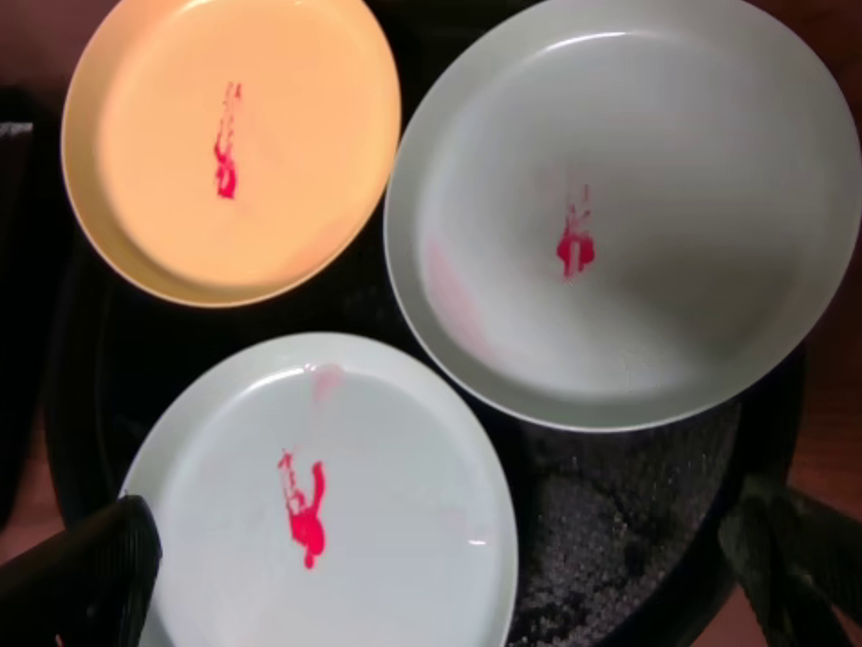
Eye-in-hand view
Counting pixel columns from the left edge, does the yellow plate @ (x=235, y=103) come before the middle column?
Answer:
Yes.
If something struck the yellow plate @ (x=235, y=103) on its left as seen in the photo, would the yellow plate @ (x=235, y=103) move toward the edge or the middle of the frame?
Answer:
The middle.
